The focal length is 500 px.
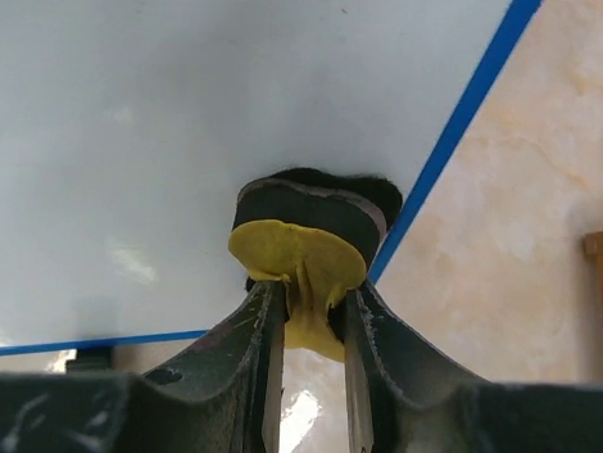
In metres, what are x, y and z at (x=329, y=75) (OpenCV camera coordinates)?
(0.006, -0.030, 0.098)

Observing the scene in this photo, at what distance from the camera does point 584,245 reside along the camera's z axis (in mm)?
264

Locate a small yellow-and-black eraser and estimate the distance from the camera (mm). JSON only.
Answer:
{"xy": [305, 235], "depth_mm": 115}

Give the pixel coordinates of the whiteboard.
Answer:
(177,68)

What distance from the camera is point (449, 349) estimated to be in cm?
24.4

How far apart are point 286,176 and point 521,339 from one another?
7.34 inches

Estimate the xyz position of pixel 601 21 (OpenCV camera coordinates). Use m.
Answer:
(0.180, -0.123, 0.285)

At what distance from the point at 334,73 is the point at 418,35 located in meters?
0.018

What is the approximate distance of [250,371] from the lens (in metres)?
0.081

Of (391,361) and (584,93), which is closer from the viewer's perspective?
(391,361)

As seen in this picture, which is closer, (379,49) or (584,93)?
(379,49)

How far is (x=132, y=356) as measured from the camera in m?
0.214

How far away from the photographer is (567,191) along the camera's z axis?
0.875 feet

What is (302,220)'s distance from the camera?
0.115 meters

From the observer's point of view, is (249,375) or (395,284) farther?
(395,284)

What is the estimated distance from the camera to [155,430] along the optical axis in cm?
3.5

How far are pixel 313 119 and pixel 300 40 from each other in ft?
0.063

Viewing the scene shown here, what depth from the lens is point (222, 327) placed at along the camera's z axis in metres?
0.100

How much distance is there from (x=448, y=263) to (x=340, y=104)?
6.48 inches
